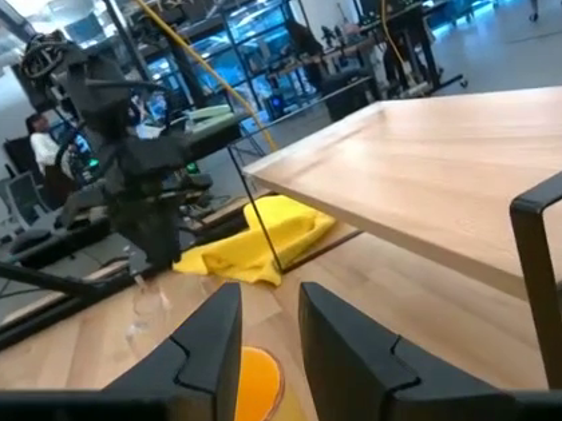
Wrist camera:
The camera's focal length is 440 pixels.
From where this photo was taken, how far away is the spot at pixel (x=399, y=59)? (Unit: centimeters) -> The spot at pixel (x=399, y=59) sits about 444.7 centimeters away.
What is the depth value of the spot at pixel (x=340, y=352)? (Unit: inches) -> Approximately 3.2 inches.
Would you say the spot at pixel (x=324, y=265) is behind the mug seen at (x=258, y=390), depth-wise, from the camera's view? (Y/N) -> Y
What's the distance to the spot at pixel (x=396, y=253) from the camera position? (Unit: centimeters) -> The depth is 51.1 centimeters.
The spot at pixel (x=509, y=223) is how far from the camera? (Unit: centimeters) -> It's roughly 19.4 centimeters from the lens.
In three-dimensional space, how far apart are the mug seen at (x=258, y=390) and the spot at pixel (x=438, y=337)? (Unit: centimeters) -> My estimate is 19.3 centimeters.
